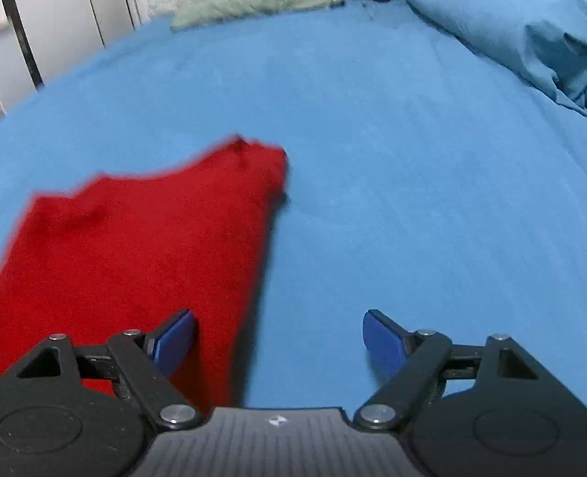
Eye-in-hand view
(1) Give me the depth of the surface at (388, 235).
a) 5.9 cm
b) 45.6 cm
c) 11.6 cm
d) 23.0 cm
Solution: d) 23.0 cm
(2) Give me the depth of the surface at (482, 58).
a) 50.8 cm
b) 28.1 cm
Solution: a) 50.8 cm
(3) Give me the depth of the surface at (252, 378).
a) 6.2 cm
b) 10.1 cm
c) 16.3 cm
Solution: c) 16.3 cm
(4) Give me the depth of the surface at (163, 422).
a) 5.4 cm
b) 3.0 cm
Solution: a) 5.4 cm
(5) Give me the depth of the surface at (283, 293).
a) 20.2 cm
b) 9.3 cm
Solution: a) 20.2 cm
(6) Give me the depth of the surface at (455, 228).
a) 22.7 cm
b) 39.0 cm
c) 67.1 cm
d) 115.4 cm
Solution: a) 22.7 cm
